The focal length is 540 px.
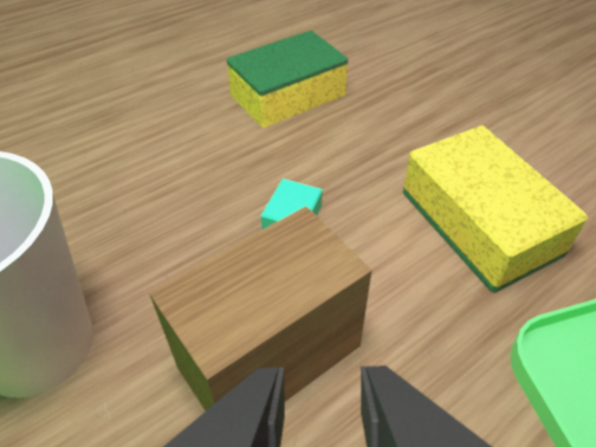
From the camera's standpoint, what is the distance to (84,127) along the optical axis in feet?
1.443

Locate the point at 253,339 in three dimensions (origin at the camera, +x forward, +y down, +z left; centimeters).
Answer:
(23.0, 4.9, 1.9)

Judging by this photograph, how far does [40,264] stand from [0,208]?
6.6 centimetres

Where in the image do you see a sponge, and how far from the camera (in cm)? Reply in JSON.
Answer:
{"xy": [491, 207], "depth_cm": 32.3}

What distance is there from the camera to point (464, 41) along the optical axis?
1.723 ft

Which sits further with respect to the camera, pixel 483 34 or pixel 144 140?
pixel 483 34

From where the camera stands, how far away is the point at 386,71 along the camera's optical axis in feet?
1.611

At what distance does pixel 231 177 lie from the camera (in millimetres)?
400

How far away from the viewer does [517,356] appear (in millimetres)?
290

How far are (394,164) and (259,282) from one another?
196mm

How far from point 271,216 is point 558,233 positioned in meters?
0.176

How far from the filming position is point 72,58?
0.505 metres

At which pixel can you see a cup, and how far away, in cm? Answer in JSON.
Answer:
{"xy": [21, 298], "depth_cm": 23.3}

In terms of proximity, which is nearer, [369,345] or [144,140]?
[369,345]

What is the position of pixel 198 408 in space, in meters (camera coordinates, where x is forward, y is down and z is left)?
(0.288, 0.096, 0.052)

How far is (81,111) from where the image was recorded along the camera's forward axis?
453 mm

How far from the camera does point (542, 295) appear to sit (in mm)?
329

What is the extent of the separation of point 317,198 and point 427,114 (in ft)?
0.496

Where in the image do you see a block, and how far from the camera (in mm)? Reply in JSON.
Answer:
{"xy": [266, 309], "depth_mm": 240}
